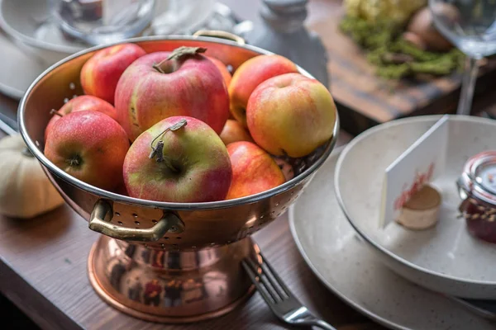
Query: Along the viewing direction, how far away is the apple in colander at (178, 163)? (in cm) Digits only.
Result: 57.9
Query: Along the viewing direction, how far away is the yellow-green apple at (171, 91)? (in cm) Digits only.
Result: 61.4
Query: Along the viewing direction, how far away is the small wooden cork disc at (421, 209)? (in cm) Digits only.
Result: 74.1
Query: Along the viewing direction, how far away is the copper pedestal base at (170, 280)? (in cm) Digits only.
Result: 65.2
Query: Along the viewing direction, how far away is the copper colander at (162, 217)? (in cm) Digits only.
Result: 56.0
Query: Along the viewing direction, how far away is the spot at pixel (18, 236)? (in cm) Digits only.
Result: 71.7
